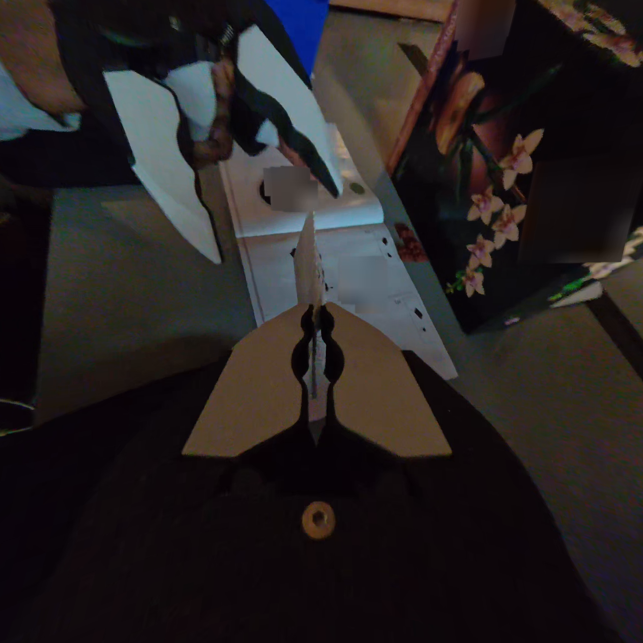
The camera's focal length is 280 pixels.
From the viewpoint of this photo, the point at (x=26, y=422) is 24.9 centimetres away.
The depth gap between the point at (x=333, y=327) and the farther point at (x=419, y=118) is 20.8 centimetres.
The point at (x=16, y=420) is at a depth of 24.3 centimetres.
